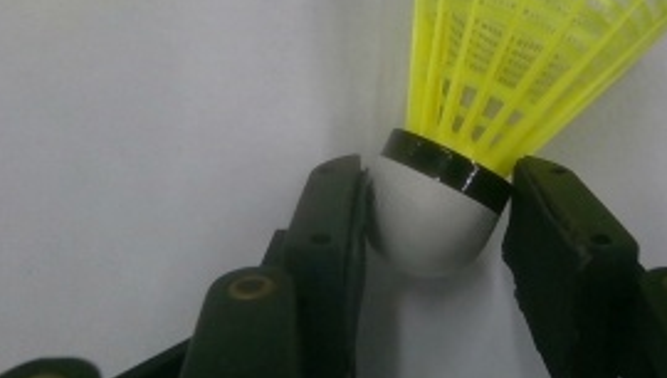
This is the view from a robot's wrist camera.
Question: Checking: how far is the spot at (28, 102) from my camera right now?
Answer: 0.127 m

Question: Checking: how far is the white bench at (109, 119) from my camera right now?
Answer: 0.126 m

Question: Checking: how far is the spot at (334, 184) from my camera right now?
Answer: 0.090 m

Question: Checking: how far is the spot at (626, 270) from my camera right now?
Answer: 0.067 m

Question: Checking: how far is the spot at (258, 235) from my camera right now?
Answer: 0.118 m

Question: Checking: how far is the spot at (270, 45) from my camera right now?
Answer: 0.131 m

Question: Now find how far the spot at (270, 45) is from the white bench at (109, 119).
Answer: 0.040 m

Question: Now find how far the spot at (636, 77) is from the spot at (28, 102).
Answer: 0.147 m

